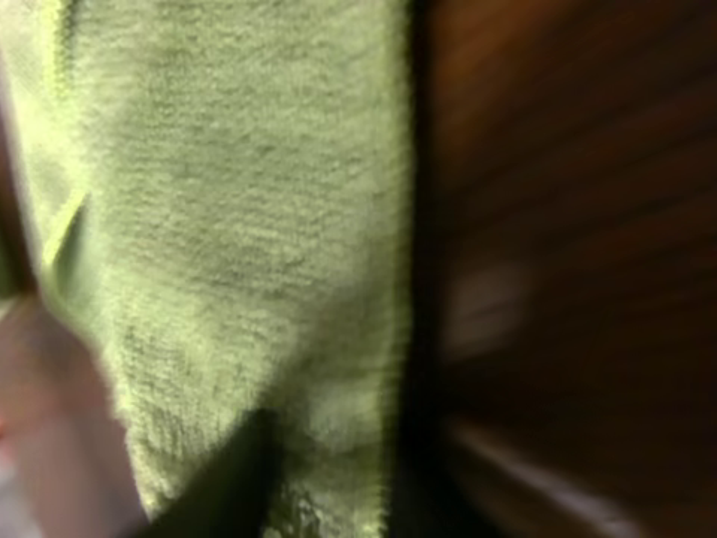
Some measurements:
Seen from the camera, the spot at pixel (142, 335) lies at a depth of 0.119m.
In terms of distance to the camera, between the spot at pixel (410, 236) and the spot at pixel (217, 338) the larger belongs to the spot at pixel (217, 338).
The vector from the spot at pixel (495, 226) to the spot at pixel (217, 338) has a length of 0.062m.
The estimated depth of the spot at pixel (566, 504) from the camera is 0.076m.
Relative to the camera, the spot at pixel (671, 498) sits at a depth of 0.065m.
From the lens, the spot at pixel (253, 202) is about 0.088m away.
